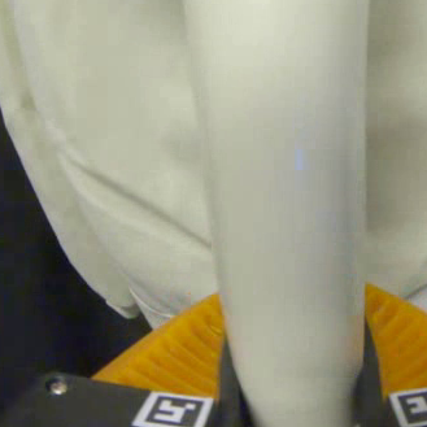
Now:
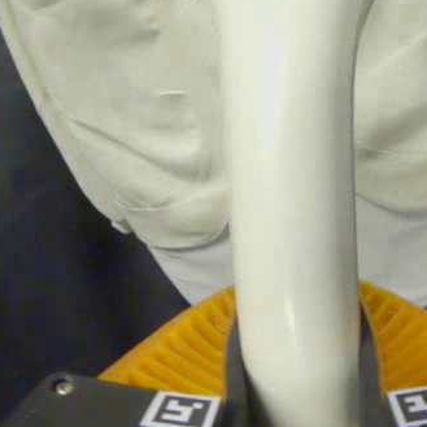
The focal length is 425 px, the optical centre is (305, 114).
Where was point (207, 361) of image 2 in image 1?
on the gripper
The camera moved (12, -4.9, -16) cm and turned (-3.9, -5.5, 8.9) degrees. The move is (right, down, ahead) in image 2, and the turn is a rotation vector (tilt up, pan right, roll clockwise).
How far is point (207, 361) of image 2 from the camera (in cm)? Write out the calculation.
Same point in image 1: it moves with the camera, so can't triangulate
Depth ~ 9.0 cm
